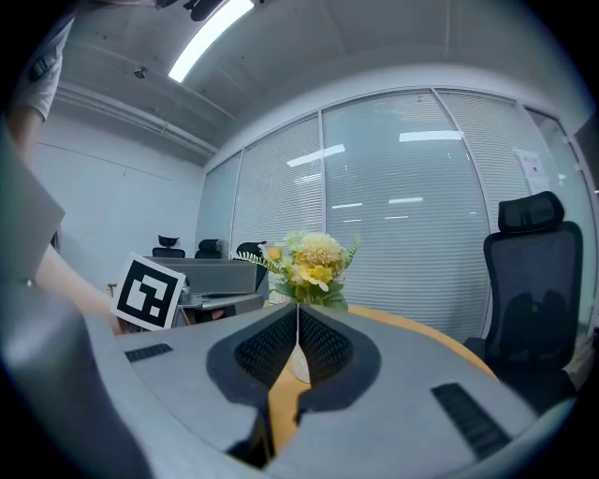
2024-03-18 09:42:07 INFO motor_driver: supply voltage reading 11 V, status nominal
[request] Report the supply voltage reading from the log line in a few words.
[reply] 11 V
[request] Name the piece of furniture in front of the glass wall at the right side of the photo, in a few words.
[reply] a black office chair
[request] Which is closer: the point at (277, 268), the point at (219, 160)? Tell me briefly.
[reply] The closer one is the point at (277, 268).
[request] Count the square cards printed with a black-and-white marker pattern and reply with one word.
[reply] One
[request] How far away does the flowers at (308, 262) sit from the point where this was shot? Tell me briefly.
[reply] That's 0.21 meters.
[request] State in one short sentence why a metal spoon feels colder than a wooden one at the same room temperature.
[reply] Metal conducts heat away from your hand faster than wood does.
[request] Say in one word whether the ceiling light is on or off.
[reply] On
